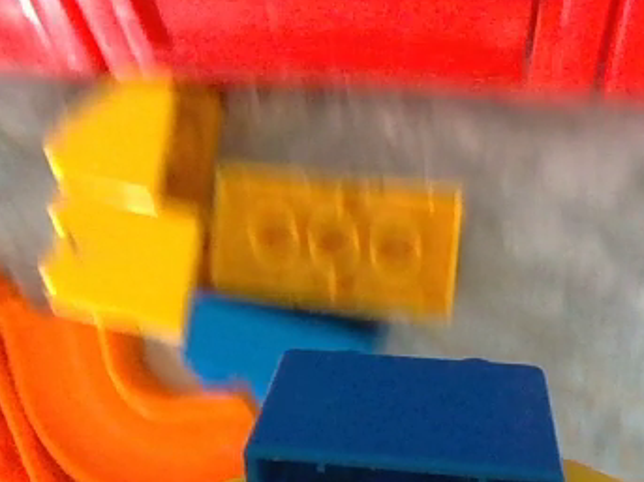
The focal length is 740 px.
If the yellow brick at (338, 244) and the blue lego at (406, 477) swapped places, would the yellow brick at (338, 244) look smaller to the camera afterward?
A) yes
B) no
B)
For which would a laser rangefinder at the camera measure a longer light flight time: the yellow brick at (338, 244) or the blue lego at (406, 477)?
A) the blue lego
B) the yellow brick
B)
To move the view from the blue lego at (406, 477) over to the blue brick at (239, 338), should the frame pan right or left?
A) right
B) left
B)
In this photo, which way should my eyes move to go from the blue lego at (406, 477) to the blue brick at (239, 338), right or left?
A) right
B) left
B)
